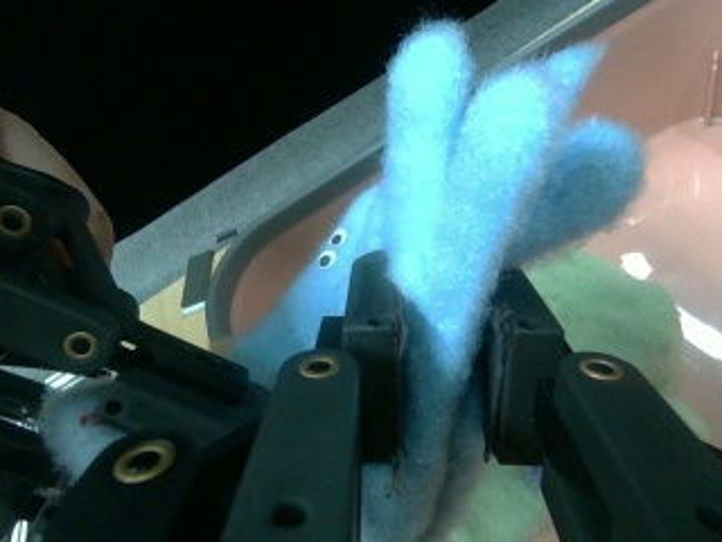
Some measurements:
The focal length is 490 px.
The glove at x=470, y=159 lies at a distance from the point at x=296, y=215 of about 6.2 in.
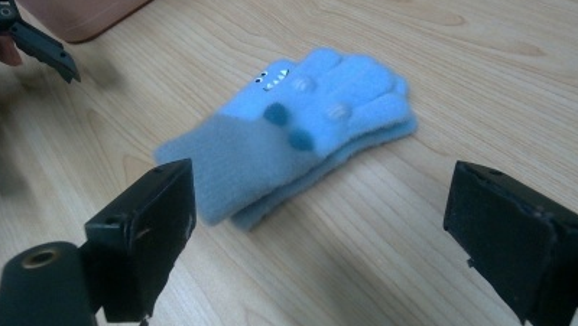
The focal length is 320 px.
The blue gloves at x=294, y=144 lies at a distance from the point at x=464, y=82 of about 4.5 in.
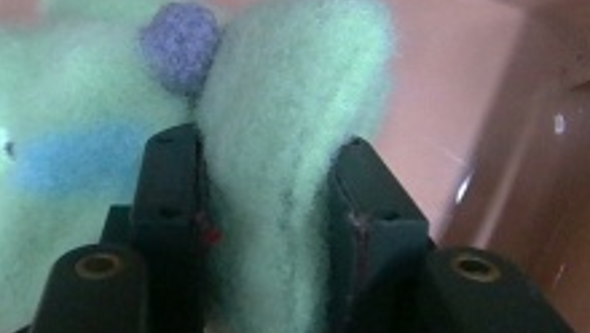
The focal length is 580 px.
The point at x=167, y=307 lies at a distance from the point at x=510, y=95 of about 4.2 in.
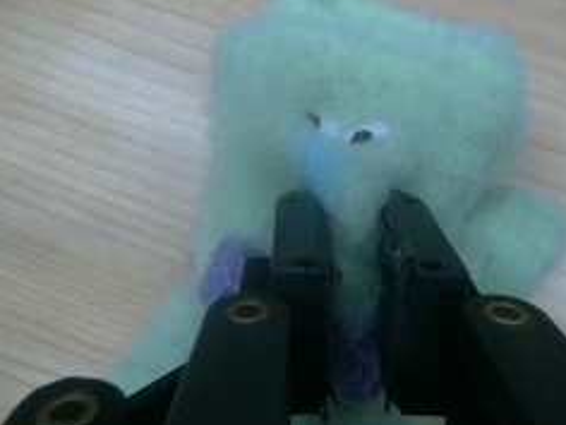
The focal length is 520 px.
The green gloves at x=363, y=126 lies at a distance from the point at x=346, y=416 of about 1.9 in.
